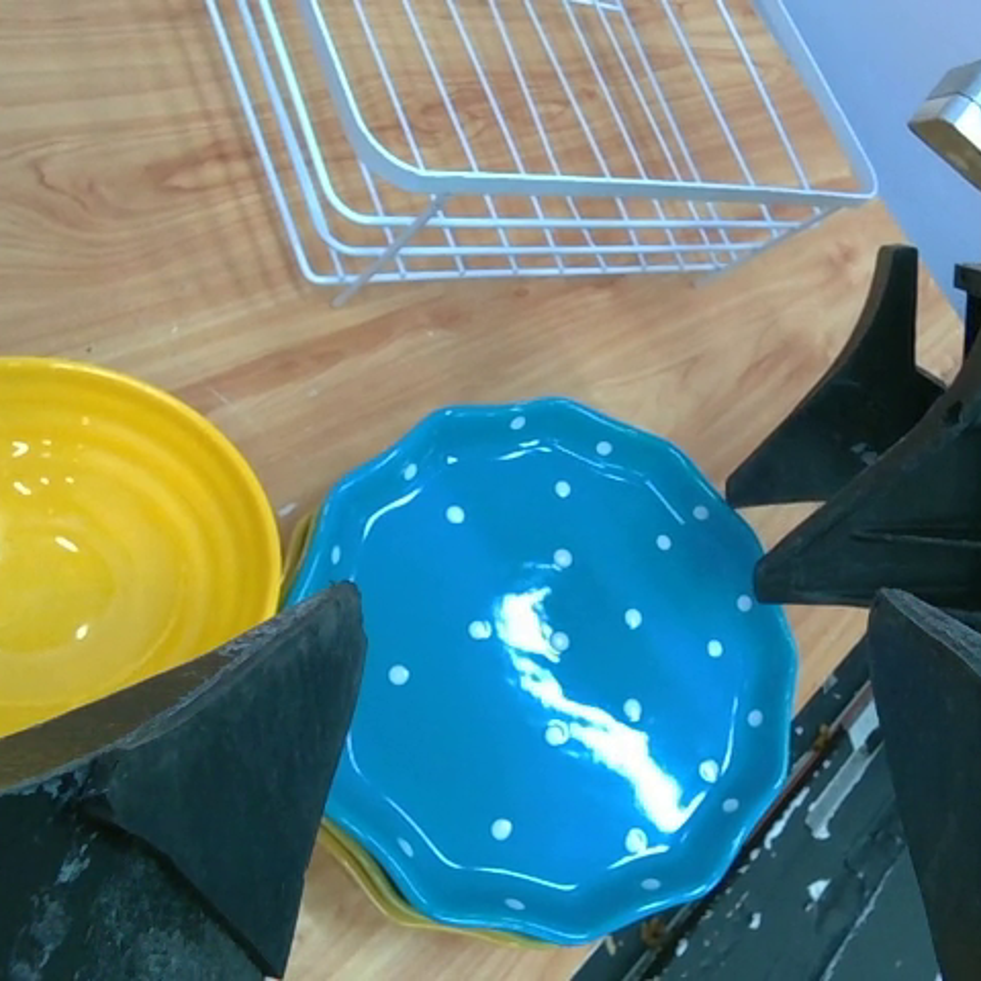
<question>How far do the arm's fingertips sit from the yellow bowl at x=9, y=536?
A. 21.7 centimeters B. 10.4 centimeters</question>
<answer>A.</answer>
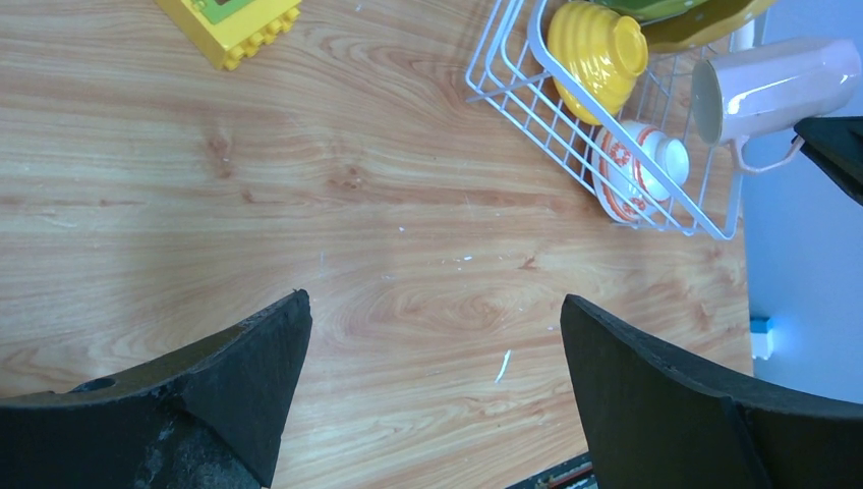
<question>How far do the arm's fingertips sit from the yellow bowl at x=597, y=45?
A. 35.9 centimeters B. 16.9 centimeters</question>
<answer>A.</answer>
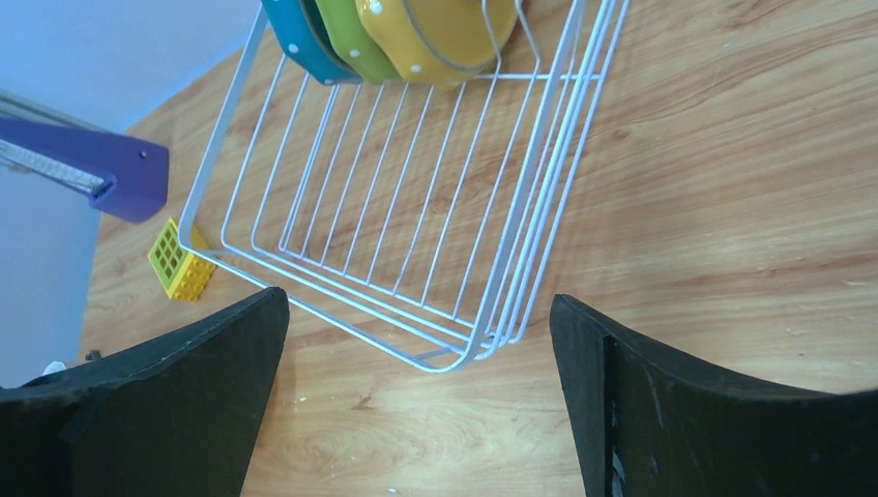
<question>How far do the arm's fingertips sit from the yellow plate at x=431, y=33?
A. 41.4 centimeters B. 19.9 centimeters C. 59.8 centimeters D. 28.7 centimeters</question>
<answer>B.</answer>
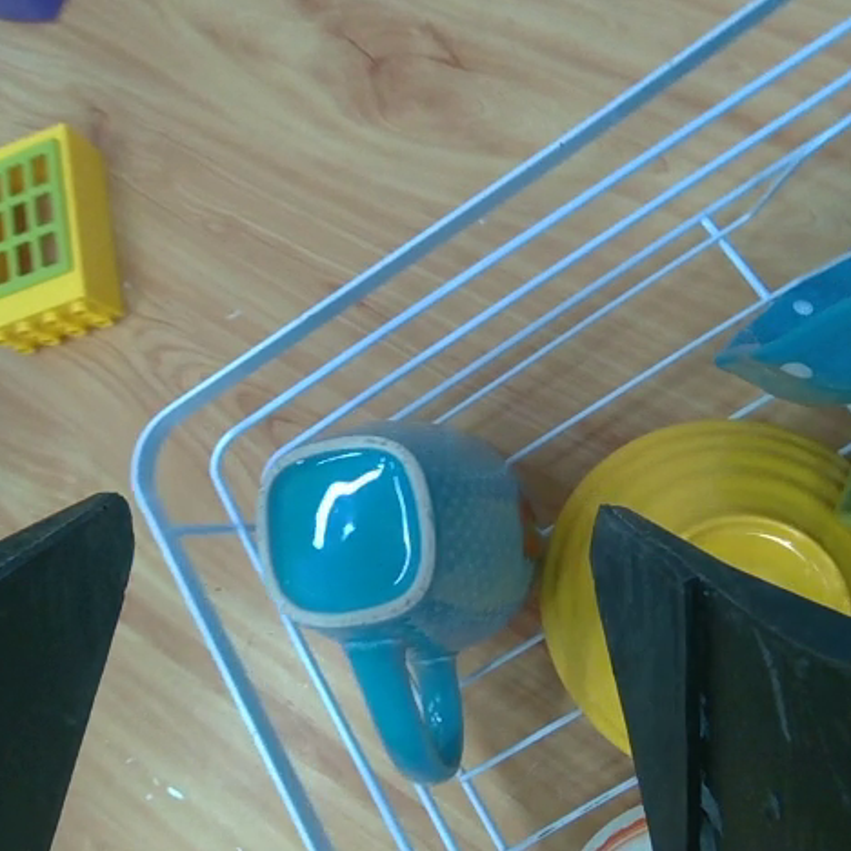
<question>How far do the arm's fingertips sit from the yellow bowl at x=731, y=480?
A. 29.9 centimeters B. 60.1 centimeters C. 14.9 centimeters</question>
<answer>C.</answer>
